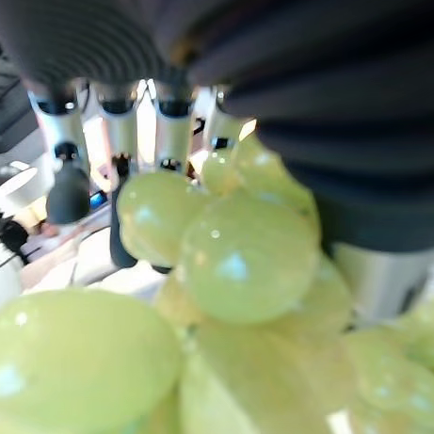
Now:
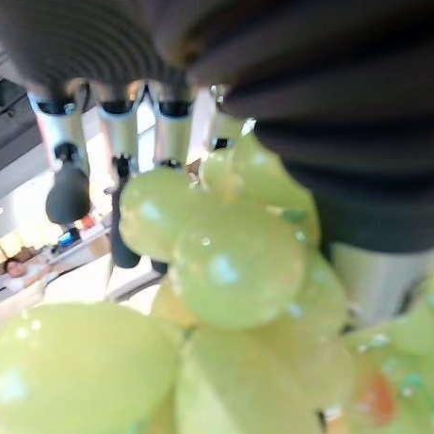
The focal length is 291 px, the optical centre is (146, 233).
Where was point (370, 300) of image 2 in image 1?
on the gripper
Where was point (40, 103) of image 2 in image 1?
on the gripper
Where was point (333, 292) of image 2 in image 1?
moved
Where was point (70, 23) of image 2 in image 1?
on the gripper
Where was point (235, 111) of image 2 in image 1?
on the gripper
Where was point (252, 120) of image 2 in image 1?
on the gripper
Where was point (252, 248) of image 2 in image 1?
moved
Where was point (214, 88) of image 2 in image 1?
on the gripper
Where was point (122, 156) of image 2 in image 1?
on the gripper
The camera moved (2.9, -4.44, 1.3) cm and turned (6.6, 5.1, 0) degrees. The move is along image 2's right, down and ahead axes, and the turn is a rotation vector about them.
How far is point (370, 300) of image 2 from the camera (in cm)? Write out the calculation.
Match in image 1: it moves with the camera, so can't triangulate
Estimated depth ≈ 6.1 cm
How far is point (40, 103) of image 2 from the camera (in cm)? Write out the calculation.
Match in image 1: it moves with the camera, so can't triangulate
Estimated depth ≈ 9.1 cm
